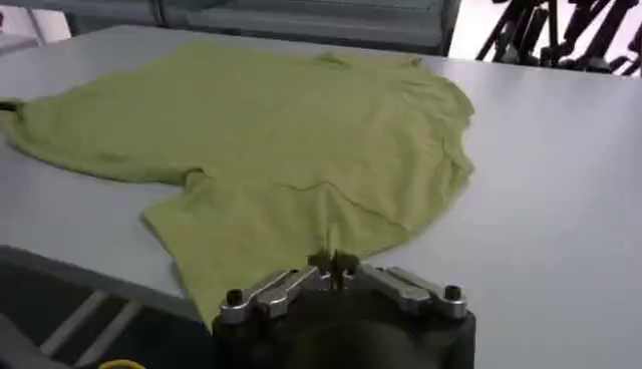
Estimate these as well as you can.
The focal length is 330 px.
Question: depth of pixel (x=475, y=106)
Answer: Estimated at 44.2 centimetres.

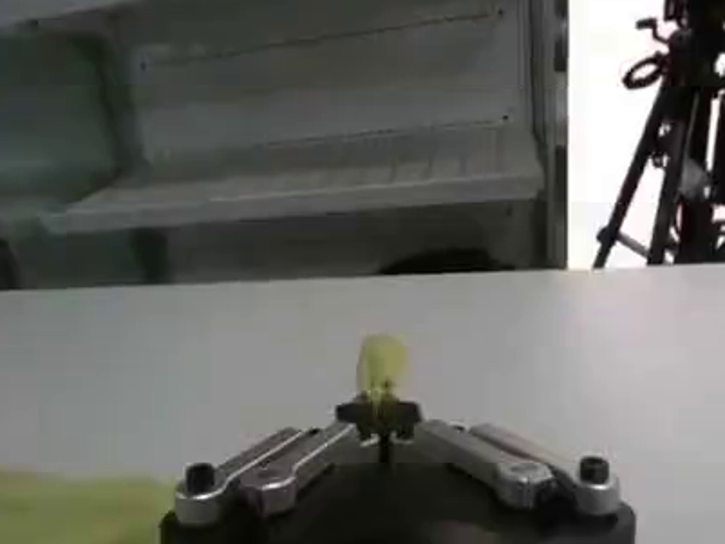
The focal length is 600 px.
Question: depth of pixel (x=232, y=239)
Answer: Estimated at 141.5 centimetres.

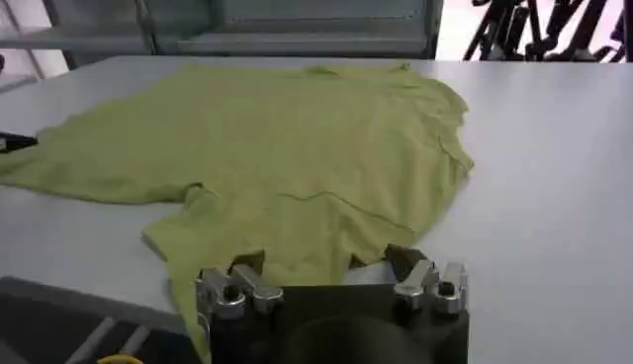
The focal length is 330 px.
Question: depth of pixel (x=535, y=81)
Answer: Estimated at 50.2 centimetres.

